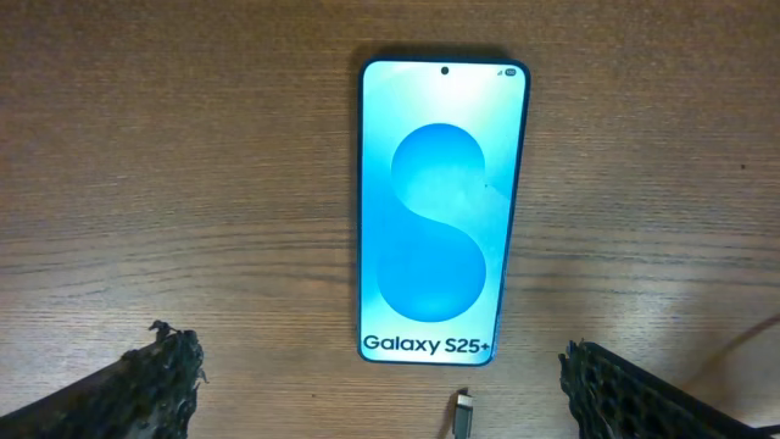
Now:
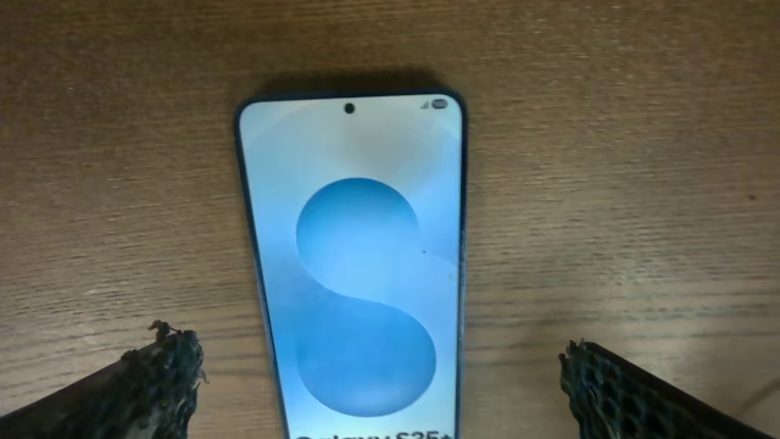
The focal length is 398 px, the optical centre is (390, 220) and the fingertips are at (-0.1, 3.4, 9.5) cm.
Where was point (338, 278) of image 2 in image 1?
[419, 203]
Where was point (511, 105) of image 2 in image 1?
[561, 79]
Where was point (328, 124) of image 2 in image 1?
[427, 82]
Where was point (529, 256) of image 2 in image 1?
[564, 201]
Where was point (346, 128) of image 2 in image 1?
[440, 85]
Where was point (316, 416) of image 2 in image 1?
[385, 318]
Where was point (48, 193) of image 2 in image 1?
[209, 120]
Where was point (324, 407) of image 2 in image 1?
[393, 311]
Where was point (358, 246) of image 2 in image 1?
[438, 178]
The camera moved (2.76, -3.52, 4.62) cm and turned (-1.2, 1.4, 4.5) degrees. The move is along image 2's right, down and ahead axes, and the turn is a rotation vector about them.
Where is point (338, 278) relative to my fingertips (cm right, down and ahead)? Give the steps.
Match in image 1: (419, 203)
Lens distortion: small
Corrected for the turn = (419, 203) rotated by (1.2, -1.4, -4.5) degrees = (408, 193)
Shift in y = 193 - 278 = -85 px
Pixels from centre = 193 - 220 = -27 px
Depth = (focal length * move down - pixels from centre * move ahead) / shift = (398 * (-3.52) - (-27) * 4.62) / (-85) = (-1400.96 - (-124.74)) / (-85) = -1276.22 / (-85) = 15.0 cm
Right of the camera = (x - centre x) * depth / focal length = (338 - 390) * 15.0 / 398 = -2.0 cm
Down from the camera = (y - centre y) * depth / focal length = (278 - 220) * 15.0 / 398 = 2.2 cm
From the fingertips = (right, down, depth) - fingertips = (-2.0, 2.2, 15.0) - (-0.1, 3.4, 9.5) = (-1.9, -1.2, 5.5) cm
Between the fingers? no
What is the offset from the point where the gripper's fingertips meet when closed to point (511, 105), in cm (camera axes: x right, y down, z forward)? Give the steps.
Match in image 1: (561, 79)
Lens distortion: small
Corrected for the turn = (561, 79) rotated by (1.2, -1.4, -4.5) degrees = (539, 58)
Shift in y = 58 - 105 = -47 px
Pixels from centre = 58 - 220 = -162 px
Depth = (focal length * move down - pixels from centre * move ahead) / shift = (398 * (-3.52) - (-162) * 4.62) / (-47) = (-1400.96 - (-748.44)) / (-47) = -652.52 / (-47) = 13.9 cm
Right of the camera = (x - centre x) * depth / focal length = (511 - 390) * 13.9 / 398 = 4.2 cm
Down from the camera = (y - centre y) * depth / focal length = (105 - 220) * 13.9 / 398 = -4.0 cm
From the fingertips = (right, down, depth) - fingertips = (4.2, -4.0, 13.9) - (-0.1, 3.4, 9.5) = (4.3, -7.4, 4.4) cm
Between the fingers? no
